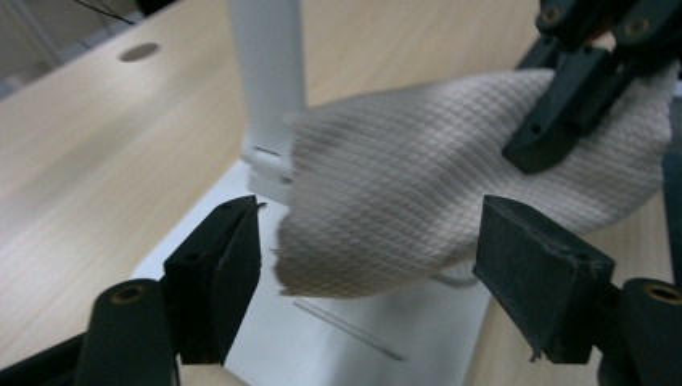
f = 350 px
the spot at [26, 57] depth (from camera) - 131.6 centimetres
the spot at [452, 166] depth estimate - 10.8 centimetres
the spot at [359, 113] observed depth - 10.9 centimetres
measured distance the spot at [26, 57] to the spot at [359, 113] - 177.0 centimetres
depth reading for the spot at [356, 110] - 10.9 centimetres
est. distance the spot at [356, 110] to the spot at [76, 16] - 181.7 centimetres
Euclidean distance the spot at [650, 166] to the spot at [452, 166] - 6.8 centimetres
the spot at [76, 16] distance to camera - 140.3 centimetres
